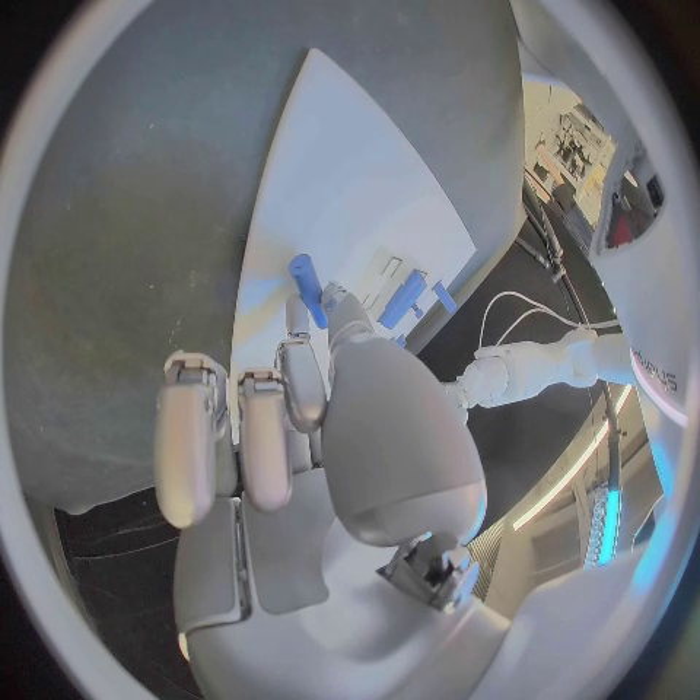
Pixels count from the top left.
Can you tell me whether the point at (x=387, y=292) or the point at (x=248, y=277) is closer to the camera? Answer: Looks like the point at (x=248, y=277).
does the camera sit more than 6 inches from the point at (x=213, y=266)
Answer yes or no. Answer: No.
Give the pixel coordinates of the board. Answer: (x=366, y=177)
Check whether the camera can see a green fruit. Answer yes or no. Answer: No.
